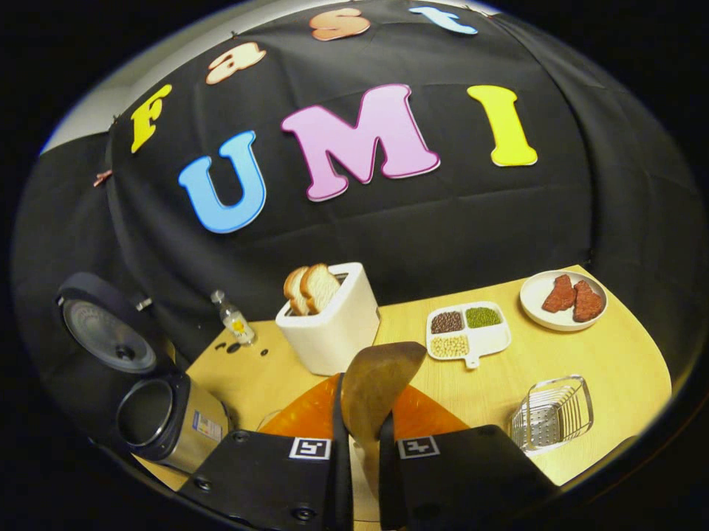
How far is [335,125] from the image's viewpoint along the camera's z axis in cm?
50.8

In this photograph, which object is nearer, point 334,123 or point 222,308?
point 334,123

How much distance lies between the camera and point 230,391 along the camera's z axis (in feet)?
1.421

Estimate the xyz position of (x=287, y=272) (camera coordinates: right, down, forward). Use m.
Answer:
(-0.203, 0.024, 0.702)

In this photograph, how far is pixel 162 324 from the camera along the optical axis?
0.734 m

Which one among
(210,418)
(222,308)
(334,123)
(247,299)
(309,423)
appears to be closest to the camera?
(309,423)

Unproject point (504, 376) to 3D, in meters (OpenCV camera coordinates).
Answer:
(0.237, 0.199, 0.282)

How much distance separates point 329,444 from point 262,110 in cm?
75.8

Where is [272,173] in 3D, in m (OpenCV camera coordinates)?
(-0.226, -0.285, 0.577)

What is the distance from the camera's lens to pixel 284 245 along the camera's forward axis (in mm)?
664

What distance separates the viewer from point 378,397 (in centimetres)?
8.6

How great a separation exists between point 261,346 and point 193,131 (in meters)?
0.780

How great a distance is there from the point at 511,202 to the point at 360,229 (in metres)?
0.449

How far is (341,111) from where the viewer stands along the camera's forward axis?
0.492 meters

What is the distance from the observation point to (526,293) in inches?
16.59

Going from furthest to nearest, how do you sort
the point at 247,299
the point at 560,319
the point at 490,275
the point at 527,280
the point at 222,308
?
the point at 247,299 → the point at 490,275 → the point at 222,308 → the point at 527,280 → the point at 560,319

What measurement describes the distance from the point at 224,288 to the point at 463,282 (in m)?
0.786

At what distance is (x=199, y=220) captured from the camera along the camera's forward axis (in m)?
0.630

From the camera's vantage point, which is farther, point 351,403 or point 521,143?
point 521,143

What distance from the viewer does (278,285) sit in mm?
726

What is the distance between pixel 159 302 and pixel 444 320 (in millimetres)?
993

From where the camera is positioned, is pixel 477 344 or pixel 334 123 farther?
pixel 334 123

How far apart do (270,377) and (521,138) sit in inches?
38.73
